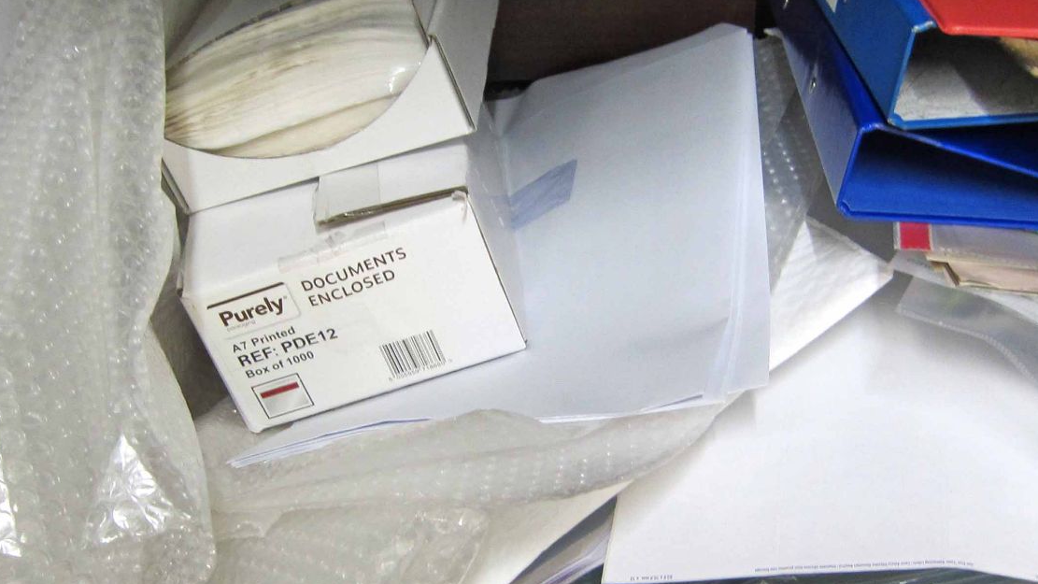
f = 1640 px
Which has the larger distance to the camera, the white envelope @ <616, 247> or the blue plastic folder @ <1021, 161>? Answer in a sentence.
Measured from the camera, the farther of the white envelope @ <616, 247> and the blue plastic folder @ <1021, 161> is the white envelope.
Tell me if pixel <57, 17> is nearer to the camera than 100 cm. Reply YES or NO.
YES
What's the distance from my viewpoint to the white cardboard box @ <355, 283>? Answer in a sentence.
The distance from the camera to the white cardboard box @ <355, 283> comes out to 73.1 cm.
What distance is the bubble wrap @ <88, 461> from the camera at? Answer in a sentence.
By my estimate, the bubble wrap @ <88, 461> is 67.8 cm from the camera.
Can you tell how far pixel <237, 496> is from the camera? Answer in a sentence.
The camera sees pixel <237, 496> at a depth of 74.5 cm.
